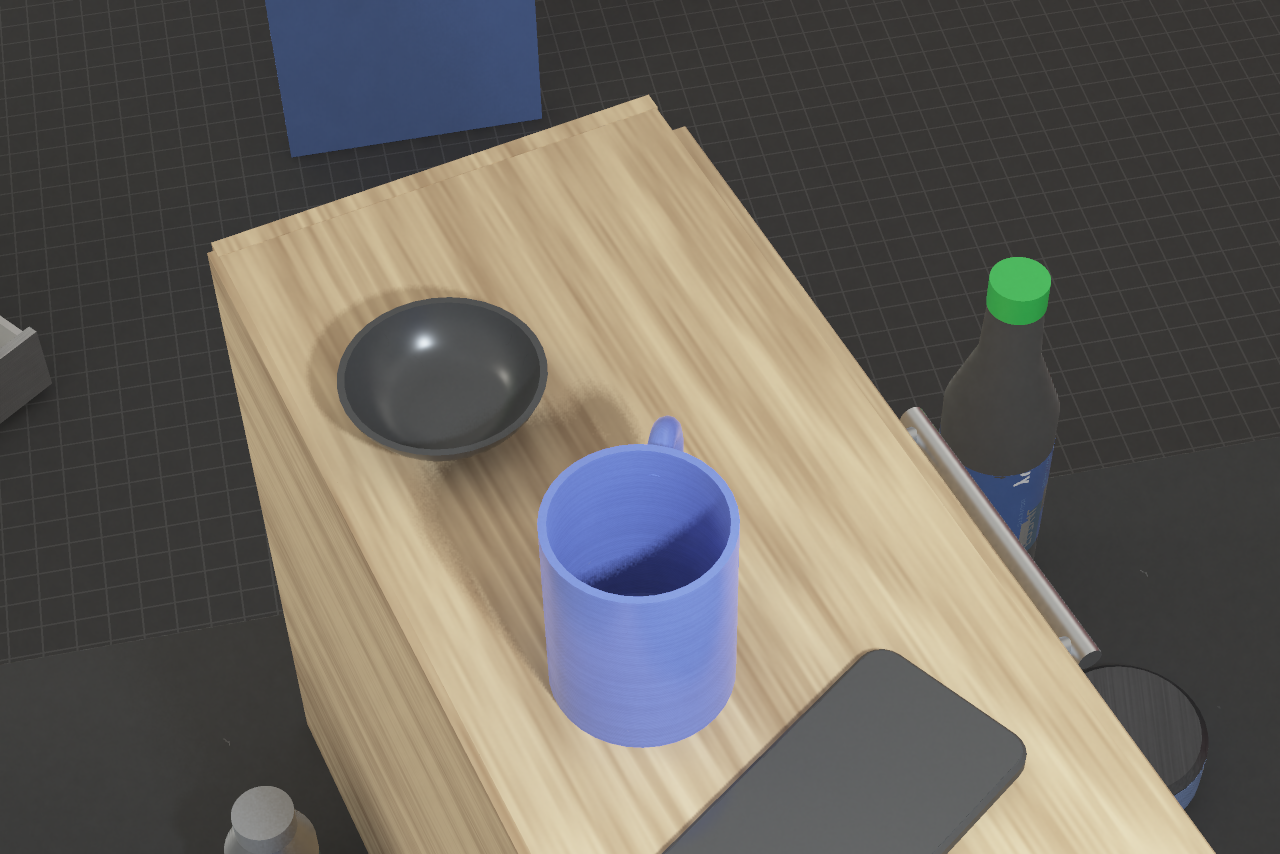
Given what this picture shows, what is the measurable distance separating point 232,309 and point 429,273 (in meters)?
0.084

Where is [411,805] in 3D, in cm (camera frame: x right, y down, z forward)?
(-9.8, 16.3, 105.9)

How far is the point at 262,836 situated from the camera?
3.818 ft

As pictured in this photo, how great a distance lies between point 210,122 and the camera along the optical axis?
3.008 meters

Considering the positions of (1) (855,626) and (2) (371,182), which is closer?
(1) (855,626)

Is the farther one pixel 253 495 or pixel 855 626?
pixel 253 495

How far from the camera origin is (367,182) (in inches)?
115.60

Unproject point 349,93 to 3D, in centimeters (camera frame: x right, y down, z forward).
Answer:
(-34.2, -39.3, 290.4)

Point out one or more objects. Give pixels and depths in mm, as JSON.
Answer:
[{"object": "mug", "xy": [640, 549], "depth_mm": 902}]

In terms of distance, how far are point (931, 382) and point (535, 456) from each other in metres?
1.786

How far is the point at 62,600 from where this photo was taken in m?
2.544

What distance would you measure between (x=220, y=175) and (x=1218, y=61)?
1.231 m

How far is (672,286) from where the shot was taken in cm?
102.9

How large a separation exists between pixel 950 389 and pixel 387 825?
36.5 cm

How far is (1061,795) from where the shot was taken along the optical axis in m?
0.867

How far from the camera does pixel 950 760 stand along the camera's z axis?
86.7 centimetres

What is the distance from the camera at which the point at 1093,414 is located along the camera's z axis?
2.685m

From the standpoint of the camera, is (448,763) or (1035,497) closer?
(448,763)
